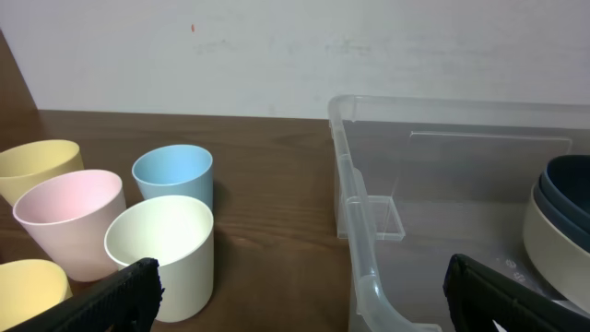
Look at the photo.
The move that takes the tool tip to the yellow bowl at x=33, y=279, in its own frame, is 17.7 cm left, 8.4 cm down and 7.5 cm forward.
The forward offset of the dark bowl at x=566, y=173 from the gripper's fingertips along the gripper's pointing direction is 19.2 cm.
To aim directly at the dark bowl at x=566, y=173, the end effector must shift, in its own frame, down.
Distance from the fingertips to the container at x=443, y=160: 31.7 cm.
